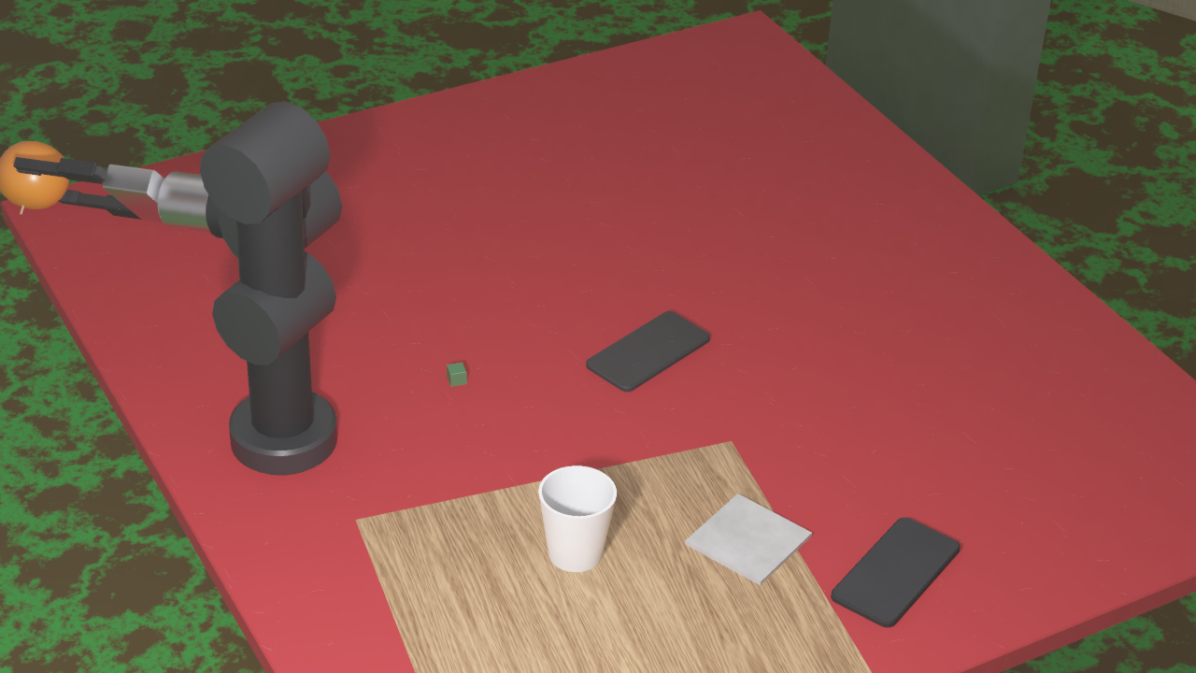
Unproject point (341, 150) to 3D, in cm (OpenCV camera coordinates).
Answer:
(-33.5, -24.4, 289.3)

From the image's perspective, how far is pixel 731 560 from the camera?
2.30m

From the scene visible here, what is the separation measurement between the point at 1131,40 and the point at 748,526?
241.9 centimetres

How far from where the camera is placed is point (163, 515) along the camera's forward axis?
3243 mm

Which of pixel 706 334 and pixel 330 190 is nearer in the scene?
pixel 330 190

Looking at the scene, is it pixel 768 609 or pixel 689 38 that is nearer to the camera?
pixel 768 609

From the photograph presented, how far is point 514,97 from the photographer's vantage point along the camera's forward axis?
300.9cm

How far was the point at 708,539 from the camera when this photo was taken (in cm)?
232.2

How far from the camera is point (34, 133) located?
403.2 centimetres

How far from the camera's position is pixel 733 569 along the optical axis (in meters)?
2.29

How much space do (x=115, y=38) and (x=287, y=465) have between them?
214.5 cm

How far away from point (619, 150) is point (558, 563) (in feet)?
2.60

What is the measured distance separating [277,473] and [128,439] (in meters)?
1.06

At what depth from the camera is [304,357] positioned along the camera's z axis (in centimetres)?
233.6

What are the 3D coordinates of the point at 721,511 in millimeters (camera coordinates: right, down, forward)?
(132, 187, 2357)

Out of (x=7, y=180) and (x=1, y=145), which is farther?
(x=1, y=145)

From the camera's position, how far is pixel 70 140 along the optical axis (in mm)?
4016
